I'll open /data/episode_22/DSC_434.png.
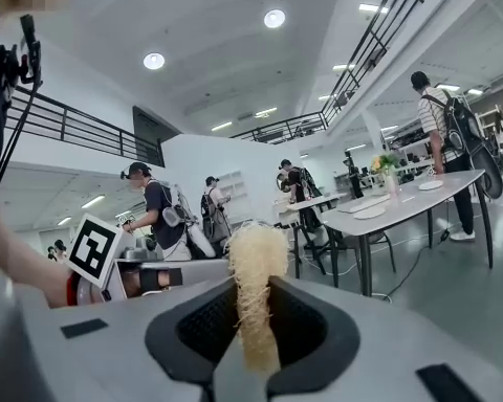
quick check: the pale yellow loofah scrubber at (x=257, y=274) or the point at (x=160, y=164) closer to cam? The pale yellow loofah scrubber at (x=257, y=274).
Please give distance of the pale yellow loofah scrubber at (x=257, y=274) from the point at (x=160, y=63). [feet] 16.4 feet.
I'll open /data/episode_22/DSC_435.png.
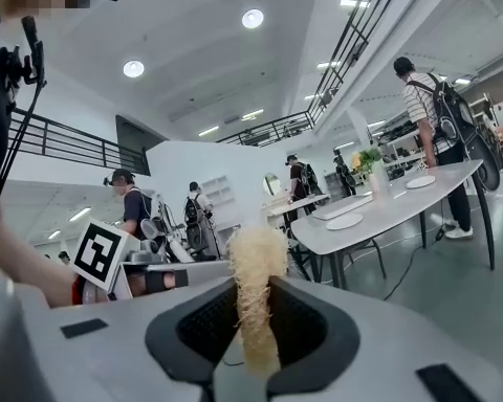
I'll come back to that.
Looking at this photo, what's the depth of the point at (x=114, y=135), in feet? 11.3 feet.
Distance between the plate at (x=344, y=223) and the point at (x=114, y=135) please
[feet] 17.9 feet.
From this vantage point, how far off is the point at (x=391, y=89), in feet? 7.9 feet.
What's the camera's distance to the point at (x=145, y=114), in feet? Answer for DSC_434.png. 14.2 feet.
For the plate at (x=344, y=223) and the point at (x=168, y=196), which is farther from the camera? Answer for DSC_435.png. The point at (x=168, y=196).
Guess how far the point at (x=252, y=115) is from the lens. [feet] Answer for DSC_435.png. 19.3 feet.
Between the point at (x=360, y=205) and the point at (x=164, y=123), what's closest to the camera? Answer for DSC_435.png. The point at (x=360, y=205).
